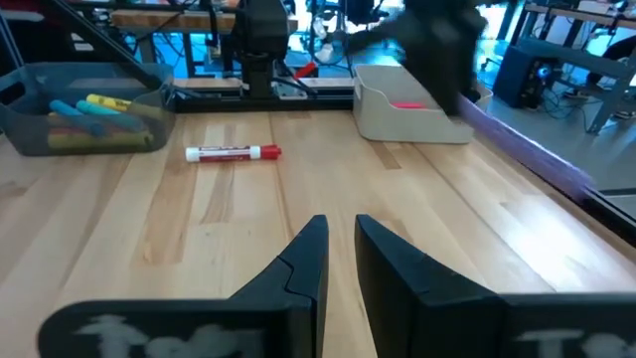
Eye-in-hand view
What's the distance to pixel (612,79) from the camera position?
About 263.0cm.

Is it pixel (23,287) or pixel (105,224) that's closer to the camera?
That would be pixel (23,287).

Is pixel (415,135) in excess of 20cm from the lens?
Yep

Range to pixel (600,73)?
About 264.3cm from the camera.

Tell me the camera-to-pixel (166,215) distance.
I'd estimate 33.3cm.

